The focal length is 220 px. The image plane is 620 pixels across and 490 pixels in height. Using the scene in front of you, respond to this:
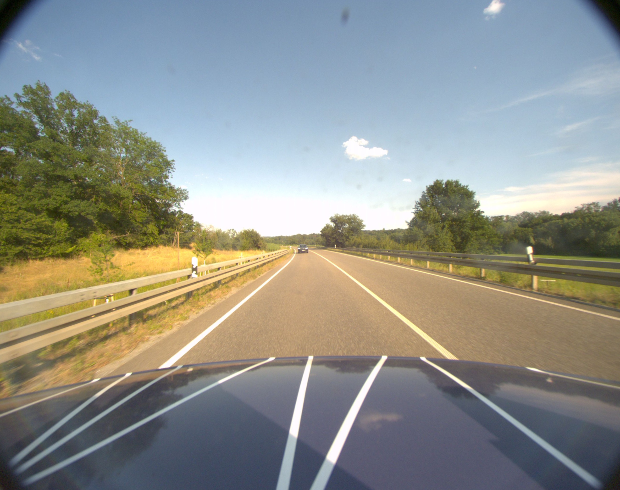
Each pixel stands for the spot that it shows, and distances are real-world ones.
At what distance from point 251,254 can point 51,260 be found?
3268 cm

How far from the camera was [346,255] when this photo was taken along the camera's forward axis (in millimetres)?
28517

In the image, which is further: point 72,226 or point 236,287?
point 72,226

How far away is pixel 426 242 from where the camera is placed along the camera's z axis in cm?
3727

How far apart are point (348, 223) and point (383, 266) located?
127ft

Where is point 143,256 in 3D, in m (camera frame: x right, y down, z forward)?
(-24.91, 1.41, 32.31)

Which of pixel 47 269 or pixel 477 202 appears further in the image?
pixel 477 202

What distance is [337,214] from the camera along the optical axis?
55558 millimetres

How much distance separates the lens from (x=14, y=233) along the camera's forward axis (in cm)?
2141

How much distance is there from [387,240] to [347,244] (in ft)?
68.3

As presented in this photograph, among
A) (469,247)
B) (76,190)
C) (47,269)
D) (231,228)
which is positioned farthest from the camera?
(231,228)

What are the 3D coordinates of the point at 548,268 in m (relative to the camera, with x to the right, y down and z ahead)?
(6.78, 0.60, 6.21)

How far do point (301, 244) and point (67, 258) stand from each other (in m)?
30.8

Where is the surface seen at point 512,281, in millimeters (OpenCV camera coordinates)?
(6956, 1166, 7540)

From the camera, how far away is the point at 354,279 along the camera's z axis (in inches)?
388

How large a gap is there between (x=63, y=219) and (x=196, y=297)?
34.5 m

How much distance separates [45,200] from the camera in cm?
2300

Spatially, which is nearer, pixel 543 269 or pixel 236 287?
pixel 543 269

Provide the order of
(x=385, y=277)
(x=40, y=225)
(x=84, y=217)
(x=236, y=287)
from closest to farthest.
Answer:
(x=236, y=287) → (x=385, y=277) → (x=40, y=225) → (x=84, y=217)

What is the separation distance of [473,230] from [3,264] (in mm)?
68395

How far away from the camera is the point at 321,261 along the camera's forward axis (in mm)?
20358

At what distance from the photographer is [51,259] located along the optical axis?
24.0m

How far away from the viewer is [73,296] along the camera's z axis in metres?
15.3
